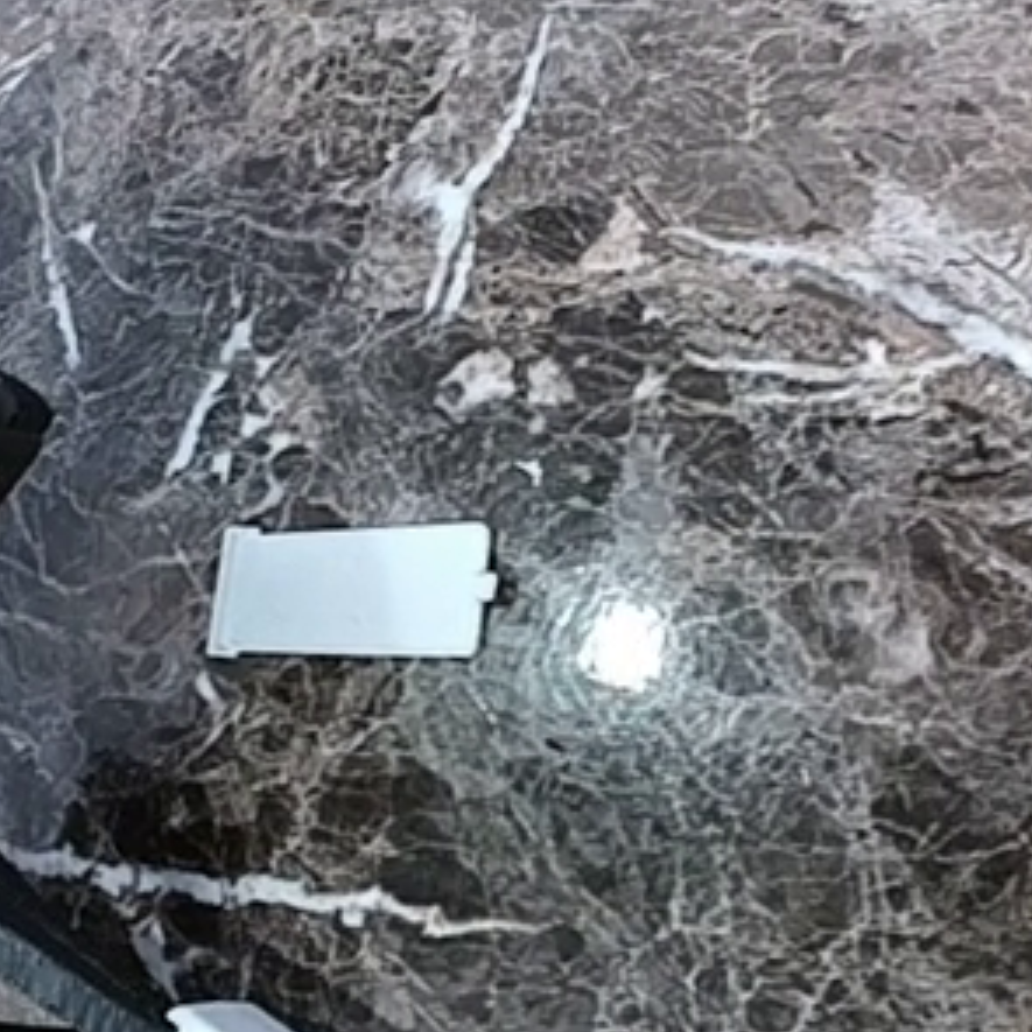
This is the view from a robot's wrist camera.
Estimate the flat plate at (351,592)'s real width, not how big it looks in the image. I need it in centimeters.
2.4 centimetres
